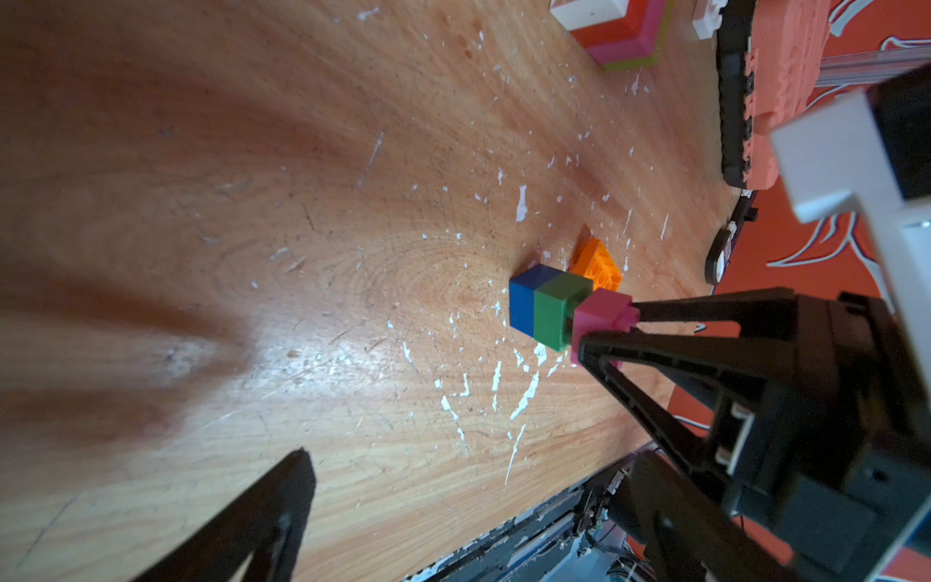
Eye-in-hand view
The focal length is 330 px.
Q: At what distance from the camera does the green brick @ (564, 292) appear (mm)?
A: About 181 mm.
Q: To grab the green brick @ (564, 292), do I steer left or right?
A: Right.
